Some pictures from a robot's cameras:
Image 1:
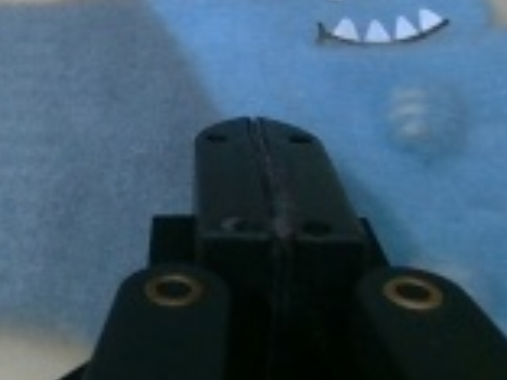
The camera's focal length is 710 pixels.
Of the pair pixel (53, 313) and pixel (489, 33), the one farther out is pixel (489, 33).
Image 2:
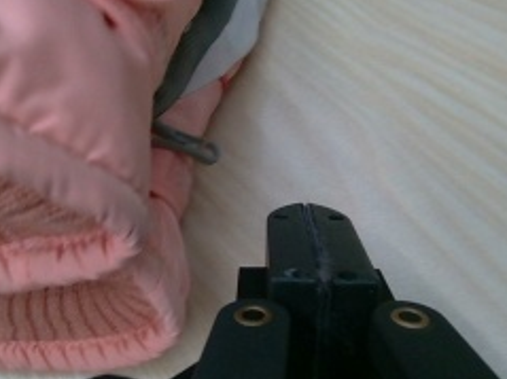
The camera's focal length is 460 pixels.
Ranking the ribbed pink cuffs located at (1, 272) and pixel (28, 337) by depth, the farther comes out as pixel (28, 337).
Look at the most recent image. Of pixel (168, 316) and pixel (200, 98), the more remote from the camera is pixel (200, 98).
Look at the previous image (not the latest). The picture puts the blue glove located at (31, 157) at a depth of 102 millimetres.
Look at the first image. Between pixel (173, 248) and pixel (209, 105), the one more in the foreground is pixel (173, 248).
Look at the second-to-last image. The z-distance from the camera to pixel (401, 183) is 100 millimetres.
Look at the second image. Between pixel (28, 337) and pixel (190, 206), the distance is 65 millimetres.
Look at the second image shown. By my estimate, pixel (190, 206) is 165 millimetres from the camera.
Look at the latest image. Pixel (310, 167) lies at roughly 165 millimetres from the camera.
